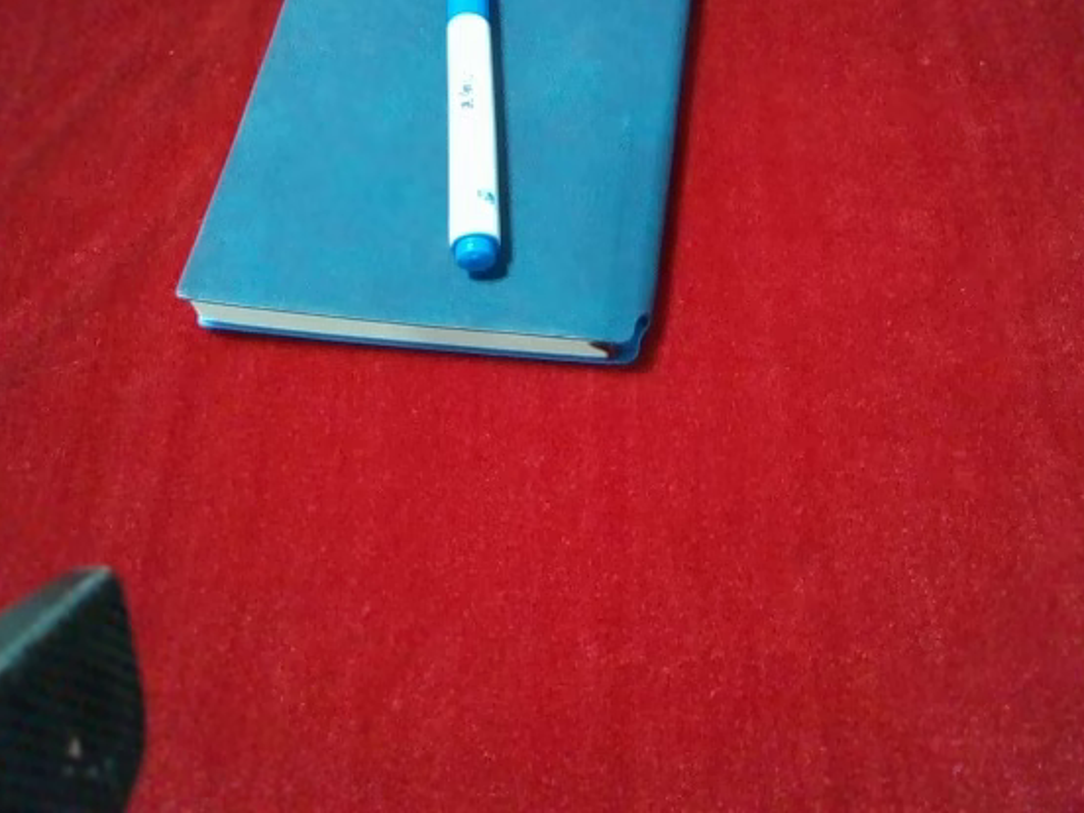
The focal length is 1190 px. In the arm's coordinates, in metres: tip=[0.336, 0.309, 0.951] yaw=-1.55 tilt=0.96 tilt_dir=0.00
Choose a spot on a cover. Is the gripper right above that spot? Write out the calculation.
Cover: at (592, 126)
Spot straight below the gripper: below the picture
Gap right in the picture ≈ 0.009 m
Gap up in the picture ≈ 0.246 m
Picture right, in the arm's axes = (cos(yaw), sin(yaw)) = (cos(-1.55), sin(-1.55)) = (0.021, -1.000)
Picture up, in the arm's axes = (-sin(yaw), cos(yaw)) = (1.000, 0.021)
Move = gap right * picture right + gap up * picture up = 0.009 * (0.021, -1.000) + 0.246 * (1.000, 0.021) = (0.246, -0.004) m
Goal = tip + move = (0.336, 0.309) + (0.246, -0.004) = (0.582, 0.305) m
Distance to move = sqrt(0.246^2 + (-0.004)^2) = 0.246 m
Lined up (within 0.02 m)? 0.246 >= 0.02, so no
